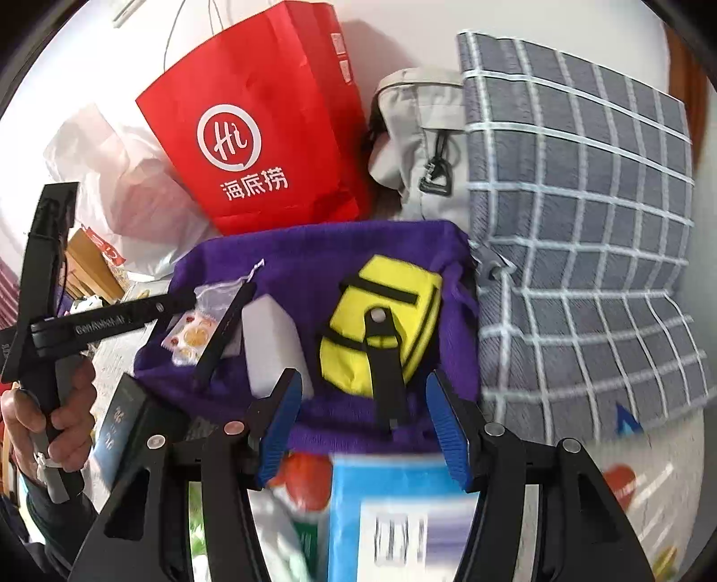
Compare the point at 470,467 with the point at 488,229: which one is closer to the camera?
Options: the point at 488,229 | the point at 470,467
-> the point at 470,467
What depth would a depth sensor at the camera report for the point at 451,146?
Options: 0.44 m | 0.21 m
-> 0.21 m
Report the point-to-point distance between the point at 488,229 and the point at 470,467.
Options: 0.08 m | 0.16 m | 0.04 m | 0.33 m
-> 0.16 m
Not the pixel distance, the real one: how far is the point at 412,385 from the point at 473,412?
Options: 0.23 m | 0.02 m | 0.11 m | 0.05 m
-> 0.11 m
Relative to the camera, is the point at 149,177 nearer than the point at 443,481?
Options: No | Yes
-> No
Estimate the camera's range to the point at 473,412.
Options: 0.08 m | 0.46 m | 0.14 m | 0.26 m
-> 0.08 m
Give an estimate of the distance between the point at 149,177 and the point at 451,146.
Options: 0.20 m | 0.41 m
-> 0.41 m
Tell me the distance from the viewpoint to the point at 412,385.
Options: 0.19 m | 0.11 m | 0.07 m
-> 0.19 m
